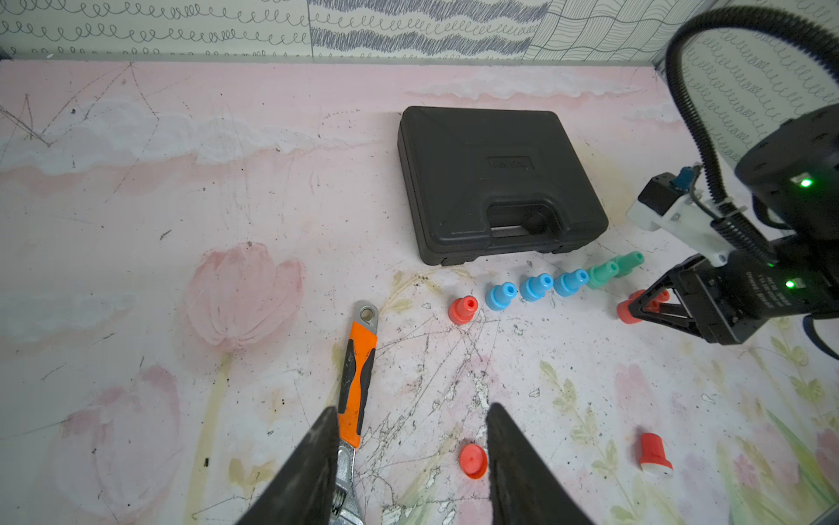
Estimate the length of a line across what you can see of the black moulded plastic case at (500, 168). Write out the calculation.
Real span ≈ 18.4 cm
Edges: (494, 110), (510, 252)
Span in the image = √((510 − 494)² + (252 − 110)²) = 143 px
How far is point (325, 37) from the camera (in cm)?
46.4
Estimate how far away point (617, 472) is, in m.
0.304
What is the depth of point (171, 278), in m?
0.292
